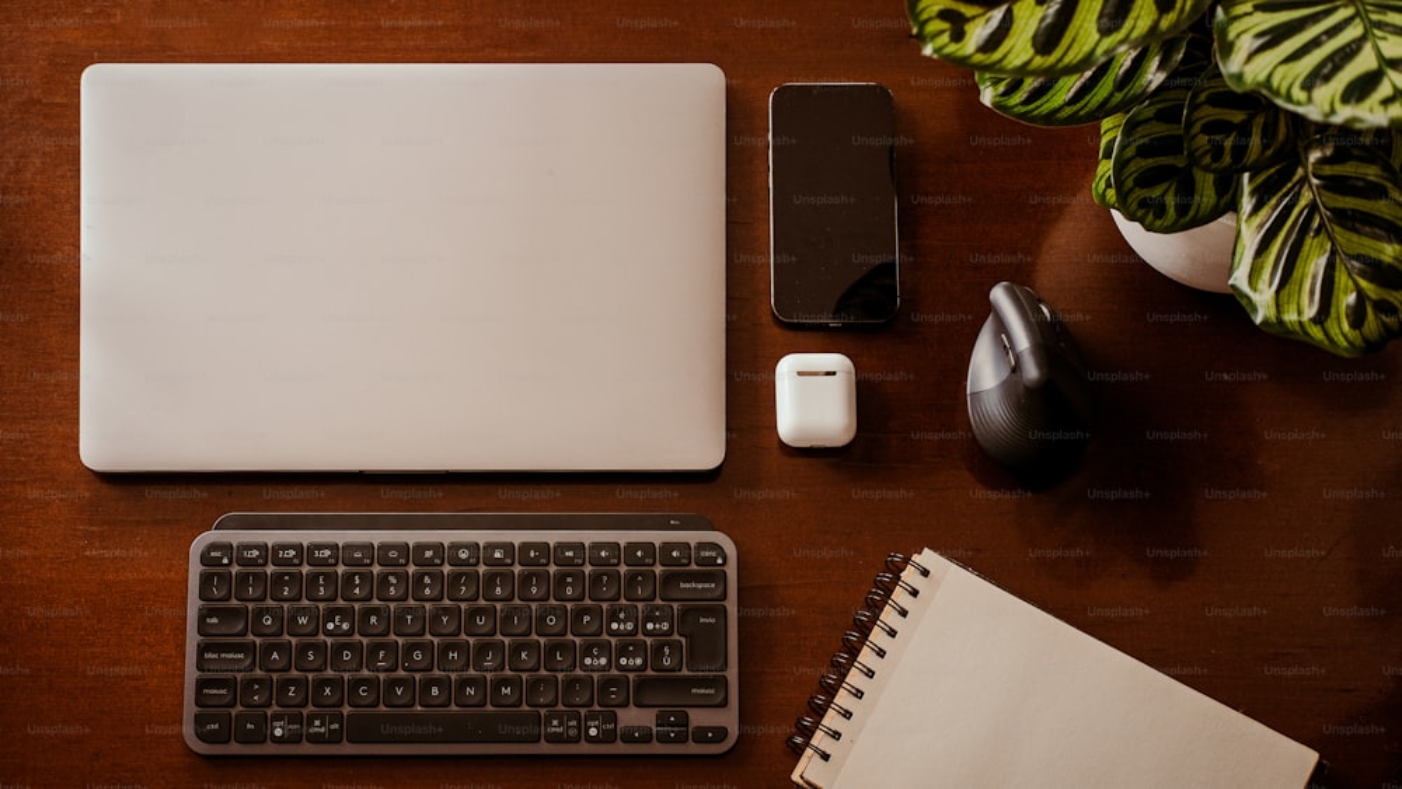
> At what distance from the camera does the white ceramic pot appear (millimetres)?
~764 millimeters
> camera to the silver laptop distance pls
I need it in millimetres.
~803 millimeters
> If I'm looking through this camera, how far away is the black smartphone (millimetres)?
~819 millimeters
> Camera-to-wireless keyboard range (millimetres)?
~784 millimeters
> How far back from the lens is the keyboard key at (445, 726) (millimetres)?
~778 millimeters
